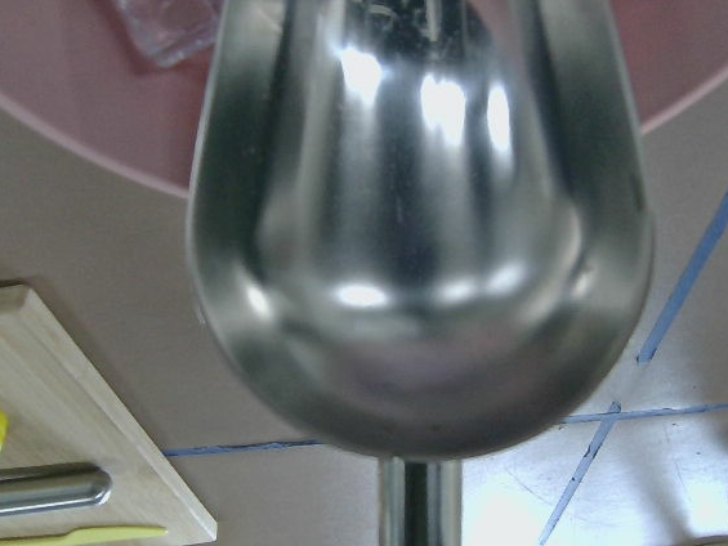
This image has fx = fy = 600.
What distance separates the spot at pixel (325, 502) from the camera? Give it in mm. 528 millimetres
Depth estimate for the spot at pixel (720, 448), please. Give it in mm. 512 millimetres
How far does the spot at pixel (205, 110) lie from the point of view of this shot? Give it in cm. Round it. 15 centimetres
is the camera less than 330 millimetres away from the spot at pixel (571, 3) Yes
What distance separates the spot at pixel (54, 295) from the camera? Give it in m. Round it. 0.31 metres
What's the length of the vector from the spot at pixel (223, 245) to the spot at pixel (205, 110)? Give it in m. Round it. 0.03 metres
